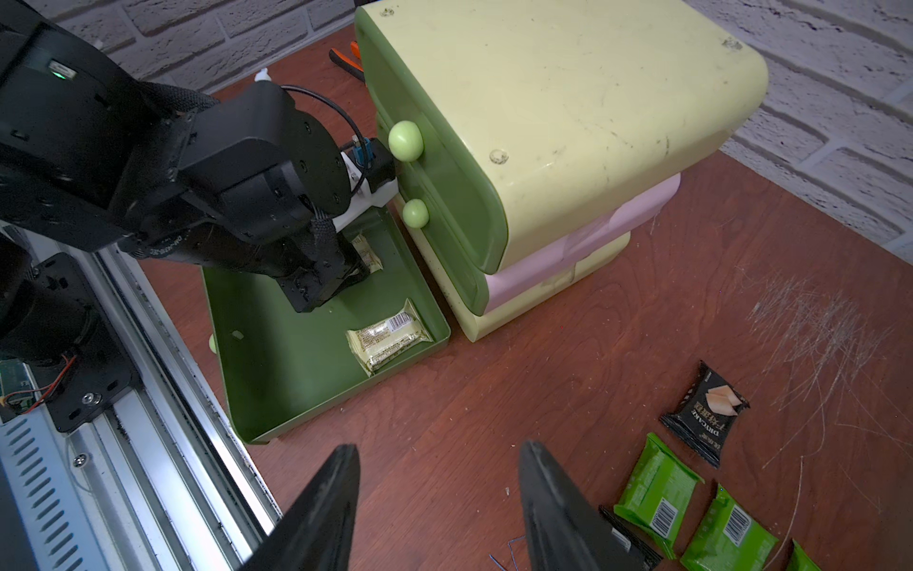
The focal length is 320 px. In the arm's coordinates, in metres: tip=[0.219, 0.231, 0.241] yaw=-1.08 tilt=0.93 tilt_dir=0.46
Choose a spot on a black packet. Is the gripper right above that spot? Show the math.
Black packet: at (702, 421)
Where the gripper would land: (434, 458)
Gap right in the image ≈ 0.260 m
Gap up in the image ≈ 0.032 m
Image right, in the arm's axes = (cos(yaw), sin(yaw)) = (cos(-1.08), sin(-1.08)) = (0.471, -0.882)
Image up, in the arm's axes = (-sin(yaw), cos(yaw)) = (0.882, 0.471)
Move = gap right * image right + gap up * image up = 0.260 * (0.471, -0.882) + 0.032 * (0.882, 0.471) = (0.151, -0.214) m
Target = tip + move = (0.219, 0.231) + (0.151, -0.214) = (0.370, 0.017) m
Distance to move = sqrt(0.151^2 + (-0.214)^2) = 0.262 m
Lined up (within 0.02 m)? 0.262 >= 0.02, so no
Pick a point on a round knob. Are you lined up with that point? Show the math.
Round knob: at (407, 145)
Where the gripper would land: (434, 458)
Gap right in the image ≈ -0.024 m
Gap up in the image ≈ 0.167 m
Image right, in the arm's axes = (cos(yaw), sin(yaw)) = (cos(-1.08), sin(-1.08)) = (0.471, -0.882)
Image up, in the arm's axes = (-sin(yaw), cos(yaw)) = (0.882, 0.471)
Move = gap right * image right + gap up * image up = -0.024 * (0.471, -0.882) + 0.167 * (0.882, 0.471) = (0.136, 0.100) m
Target = tip + move = (0.219, 0.231) + (0.136, 0.100) = (0.355, 0.331) m
Distance to move = sqrt(0.136^2 + 0.100^2) = 0.169 m
Lined up (within 0.02 m)? 0.169 >= 0.02, so no
